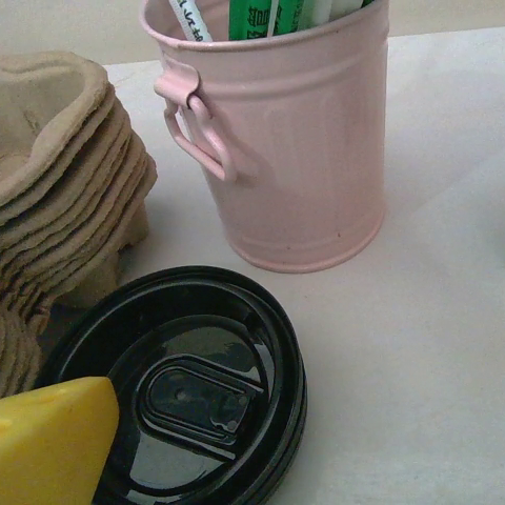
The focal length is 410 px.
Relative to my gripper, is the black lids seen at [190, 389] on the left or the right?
left
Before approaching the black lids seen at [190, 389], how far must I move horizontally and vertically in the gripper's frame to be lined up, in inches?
left by 1.8, down by 1.5
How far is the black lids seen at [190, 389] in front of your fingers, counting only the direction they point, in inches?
1.6
